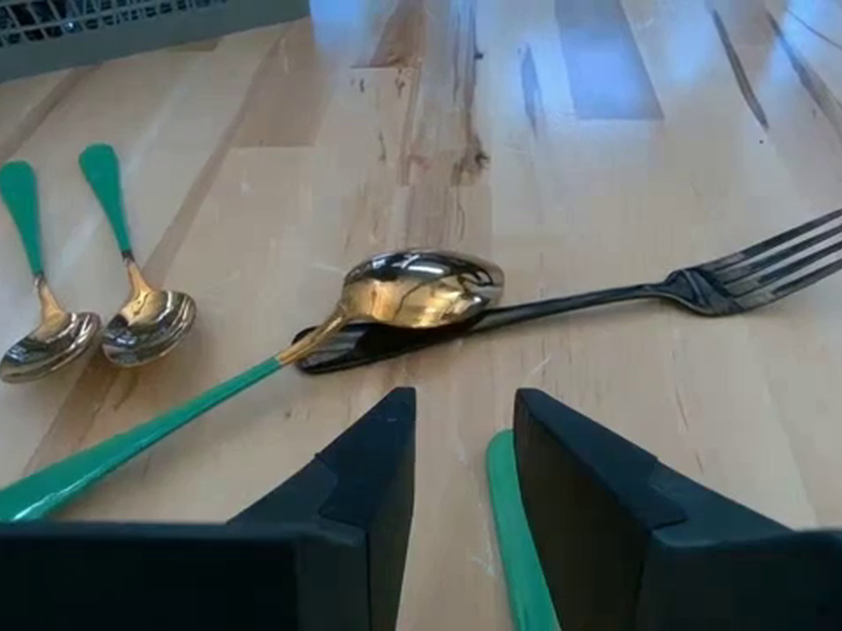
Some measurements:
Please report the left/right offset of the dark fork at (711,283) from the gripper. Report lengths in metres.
0.104 m to the right.
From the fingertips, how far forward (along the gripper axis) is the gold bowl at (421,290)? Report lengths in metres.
The gold bowl at (421,290): 0.093 m.
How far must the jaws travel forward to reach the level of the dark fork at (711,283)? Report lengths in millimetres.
104 mm ahead.
